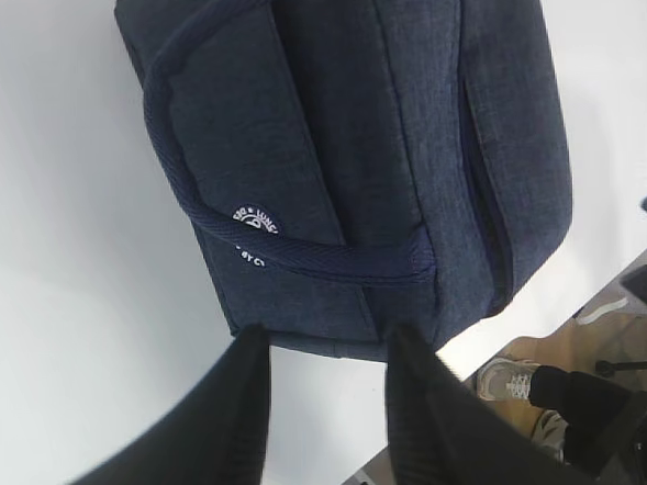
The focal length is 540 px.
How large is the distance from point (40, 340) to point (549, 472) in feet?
0.929

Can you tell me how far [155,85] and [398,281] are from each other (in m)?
0.123

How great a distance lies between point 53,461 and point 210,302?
11.7 cm

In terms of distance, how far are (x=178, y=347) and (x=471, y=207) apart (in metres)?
0.201

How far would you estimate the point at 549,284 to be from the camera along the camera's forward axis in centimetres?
56.7

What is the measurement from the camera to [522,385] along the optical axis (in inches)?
65.24

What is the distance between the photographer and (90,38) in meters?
0.304

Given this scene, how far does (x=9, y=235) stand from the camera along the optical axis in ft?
0.919

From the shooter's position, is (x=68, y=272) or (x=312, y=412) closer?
(x=68, y=272)

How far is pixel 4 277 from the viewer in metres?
0.279

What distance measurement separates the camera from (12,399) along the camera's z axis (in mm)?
281

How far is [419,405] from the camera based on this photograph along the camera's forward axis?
8.8 cm

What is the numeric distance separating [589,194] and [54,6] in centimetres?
55.8

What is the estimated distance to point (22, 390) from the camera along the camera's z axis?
28.3cm

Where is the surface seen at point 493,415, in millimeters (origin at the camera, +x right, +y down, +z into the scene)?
(26, 26, 84)

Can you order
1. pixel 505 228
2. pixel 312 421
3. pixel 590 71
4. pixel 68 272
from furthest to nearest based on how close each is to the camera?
pixel 590 71
pixel 312 421
pixel 68 272
pixel 505 228

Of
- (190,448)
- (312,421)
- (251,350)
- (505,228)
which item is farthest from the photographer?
(312,421)

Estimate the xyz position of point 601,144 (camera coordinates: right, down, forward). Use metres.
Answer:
(0.325, -0.115, 0.635)

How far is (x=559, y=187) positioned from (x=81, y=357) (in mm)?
263

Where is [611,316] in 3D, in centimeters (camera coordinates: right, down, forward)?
(110.7, 28.4, 211.8)

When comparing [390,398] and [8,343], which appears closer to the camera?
[390,398]

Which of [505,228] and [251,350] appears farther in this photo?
[505,228]

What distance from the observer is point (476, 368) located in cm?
49.6
